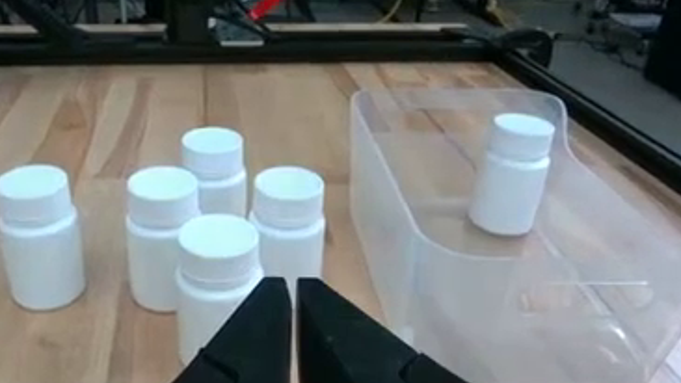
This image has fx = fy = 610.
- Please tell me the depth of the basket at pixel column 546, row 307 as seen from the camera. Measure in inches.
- Around 10.5 in
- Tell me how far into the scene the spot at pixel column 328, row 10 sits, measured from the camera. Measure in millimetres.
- Around 4441 mm
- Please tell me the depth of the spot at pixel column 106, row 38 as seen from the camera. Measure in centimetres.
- Around 70.5 cm
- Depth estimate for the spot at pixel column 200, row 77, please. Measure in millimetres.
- Around 676 mm
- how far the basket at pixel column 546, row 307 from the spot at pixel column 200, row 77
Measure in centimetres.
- Around 50.9 cm
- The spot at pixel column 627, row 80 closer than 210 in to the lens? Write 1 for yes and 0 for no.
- 1
